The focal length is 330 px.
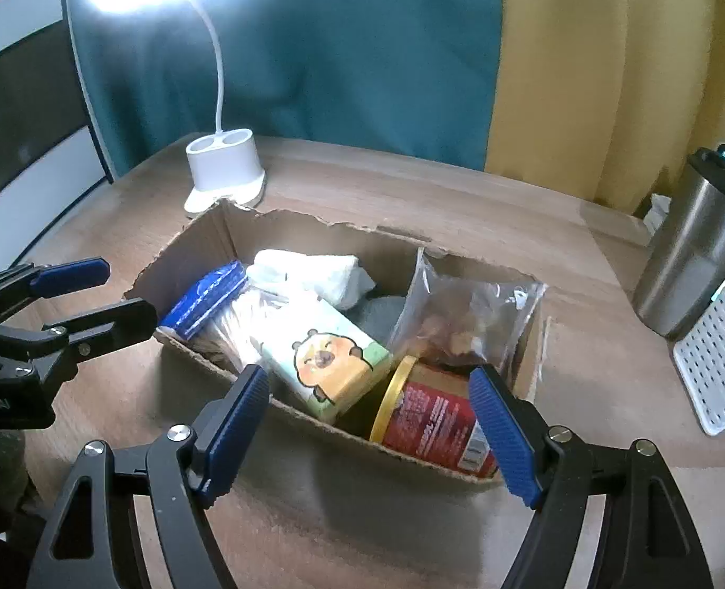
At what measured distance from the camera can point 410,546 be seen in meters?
0.138

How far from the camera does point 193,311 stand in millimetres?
199

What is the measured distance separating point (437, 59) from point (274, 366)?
0.374m

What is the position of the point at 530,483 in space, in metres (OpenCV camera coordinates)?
(0.040, 0.046, 0.061)

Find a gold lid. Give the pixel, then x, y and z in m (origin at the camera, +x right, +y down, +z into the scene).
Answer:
[393,399], at (0.014, 0.048, 0.142)

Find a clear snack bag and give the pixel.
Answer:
(469, 315)

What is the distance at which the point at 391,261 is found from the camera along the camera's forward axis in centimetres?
21.1

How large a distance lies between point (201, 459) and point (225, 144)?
0.388 meters

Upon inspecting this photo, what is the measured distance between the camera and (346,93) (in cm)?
39.1

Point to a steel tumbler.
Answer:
[695, 252]

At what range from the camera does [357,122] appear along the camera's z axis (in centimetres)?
42.6

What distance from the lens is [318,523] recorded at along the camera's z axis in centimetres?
15.0

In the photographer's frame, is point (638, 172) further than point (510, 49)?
Yes

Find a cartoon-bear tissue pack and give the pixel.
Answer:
[321,357]

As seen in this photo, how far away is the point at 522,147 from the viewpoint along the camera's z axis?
348mm

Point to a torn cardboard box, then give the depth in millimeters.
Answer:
(321, 239), 227 millimeters

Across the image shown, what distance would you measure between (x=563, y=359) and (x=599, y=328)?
0.056 meters

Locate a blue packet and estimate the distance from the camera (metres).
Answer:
(205, 299), 0.206 metres

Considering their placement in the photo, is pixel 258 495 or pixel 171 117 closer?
pixel 258 495

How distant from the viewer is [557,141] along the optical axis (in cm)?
31.4

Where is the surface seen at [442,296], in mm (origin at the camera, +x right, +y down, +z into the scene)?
(45, 1, 179)

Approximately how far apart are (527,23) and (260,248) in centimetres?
36.2

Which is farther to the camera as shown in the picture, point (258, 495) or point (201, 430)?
point (258, 495)
